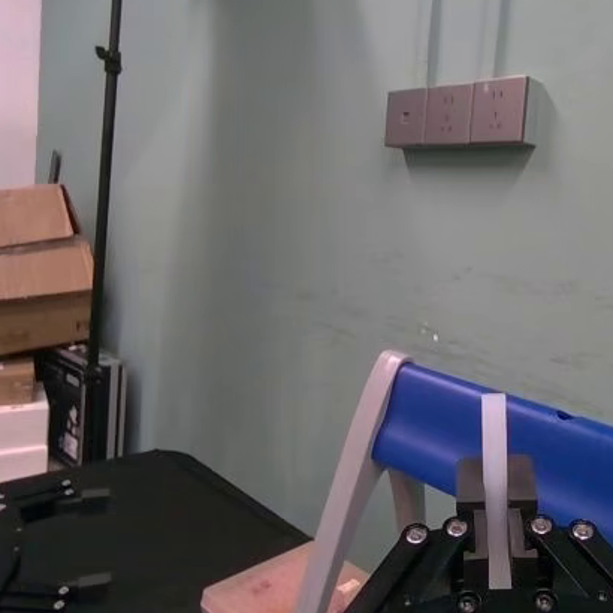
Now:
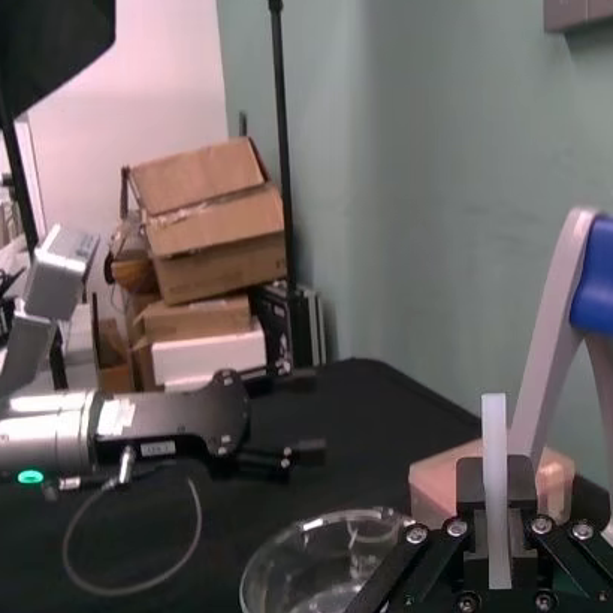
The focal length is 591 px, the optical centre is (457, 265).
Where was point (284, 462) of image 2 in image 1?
[58, 604]
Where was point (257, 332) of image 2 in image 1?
[41, 403]
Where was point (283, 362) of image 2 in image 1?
[69, 438]
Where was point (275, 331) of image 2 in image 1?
[64, 401]
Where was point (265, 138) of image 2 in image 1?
[81, 187]
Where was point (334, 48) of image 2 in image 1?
[174, 111]
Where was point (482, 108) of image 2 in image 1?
[320, 201]
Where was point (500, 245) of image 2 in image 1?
[326, 336]
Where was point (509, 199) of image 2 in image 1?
[338, 292]
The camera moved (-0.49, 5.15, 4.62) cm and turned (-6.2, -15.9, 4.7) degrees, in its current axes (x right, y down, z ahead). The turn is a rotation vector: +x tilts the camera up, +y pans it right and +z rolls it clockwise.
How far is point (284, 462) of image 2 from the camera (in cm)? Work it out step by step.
Same point in image 1: (58, 604)
Lens distortion: small
With the camera's turn undone = (58, 604) rotated by (6.2, 15.9, -4.7) degrees = (297, 509)
Parallax in y = 509 - 462 = 47 px
Pixels from centre = 509 - 265 = 244 px
Depth = (focal length × move down - pixels from centre × move ahead) / parallax = (591 × 5.15 - 244 × 4.62) / 47 = (3043.65 - 1127.28) / 47 = 1916.37 / 47 = 40.8 cm
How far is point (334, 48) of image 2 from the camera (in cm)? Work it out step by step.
Same point in image 1: (174, 111)
Lens distortion: small
With the camera's turn undone = (174, 111) rotated by (6.2, 15.9, -4.7) degrees = (337, 74)
Parallax in y = 74 - 48 = 26 px
Pixels from centre = 74 - 265 = -191 px
Depth = (focal length × move down - pixels from centre × move ahead) / parallax = (591 × 5.15 - (-191) × 4.62) / 26 = (3043.65 - (-882.42)) / 26 = 3926.07 / 26 = 151.0 cm
